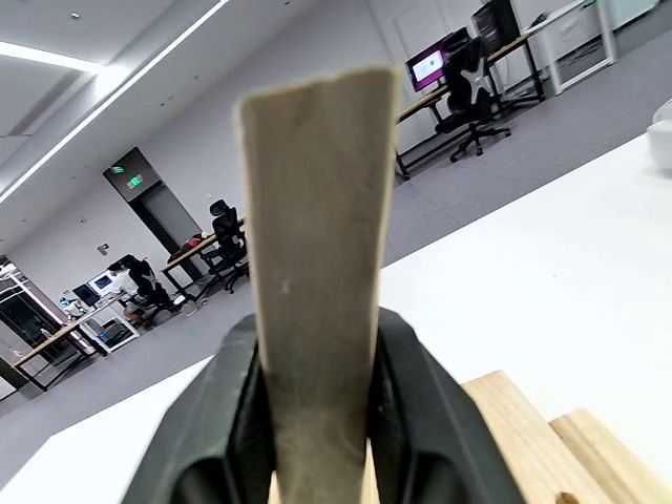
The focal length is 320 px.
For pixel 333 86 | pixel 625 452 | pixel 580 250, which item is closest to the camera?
pixel 333 86

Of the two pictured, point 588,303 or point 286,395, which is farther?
point 588,303

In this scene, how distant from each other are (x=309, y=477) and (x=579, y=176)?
0.50 m

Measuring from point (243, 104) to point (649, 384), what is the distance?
26.3 cm

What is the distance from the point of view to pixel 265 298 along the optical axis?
6.1 cm

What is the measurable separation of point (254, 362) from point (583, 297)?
300 millimetres

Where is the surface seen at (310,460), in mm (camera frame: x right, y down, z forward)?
(-4, 41, 73)

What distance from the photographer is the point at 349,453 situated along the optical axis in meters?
0.07

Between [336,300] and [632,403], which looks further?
[632,403]

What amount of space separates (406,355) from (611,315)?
0.26 meters

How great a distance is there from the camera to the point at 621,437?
17.5 centimetres

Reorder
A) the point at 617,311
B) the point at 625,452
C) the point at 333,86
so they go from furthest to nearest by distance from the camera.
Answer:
1. the point at 617,311
2. the point at 625,452
3. the point at 333,86

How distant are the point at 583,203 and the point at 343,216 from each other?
0.43 m

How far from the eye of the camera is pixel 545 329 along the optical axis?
0.851ft

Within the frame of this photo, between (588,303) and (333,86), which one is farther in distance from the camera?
(588,303)

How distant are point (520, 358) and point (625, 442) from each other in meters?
0.08

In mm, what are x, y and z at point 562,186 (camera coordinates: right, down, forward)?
(303, -123, 416)

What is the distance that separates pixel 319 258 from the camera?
0.06 m

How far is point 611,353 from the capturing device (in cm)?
21.6

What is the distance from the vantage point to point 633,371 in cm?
19.9

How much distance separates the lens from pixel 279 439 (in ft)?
0.23

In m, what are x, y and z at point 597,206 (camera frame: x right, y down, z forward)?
(0.293, -0.081, 0.348)

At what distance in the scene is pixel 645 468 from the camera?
0.15 metres
